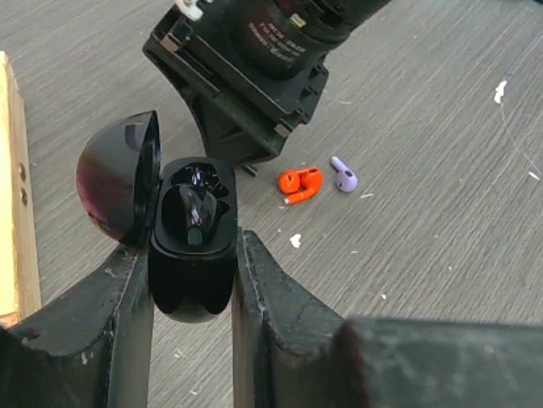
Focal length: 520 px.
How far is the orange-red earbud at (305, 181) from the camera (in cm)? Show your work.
True span ≈ 3.0 cm
Endpoints: (281, 190), (322, 176)
Span in the image = √((322 − 281)² + (190 − 176)²) = 43 px
Distance = focal length × true span / span in the image = 520 × 3.0 / 43 = 36.3 cm
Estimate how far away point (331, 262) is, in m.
0.324
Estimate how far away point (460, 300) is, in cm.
30.6
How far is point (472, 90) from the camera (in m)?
0.425
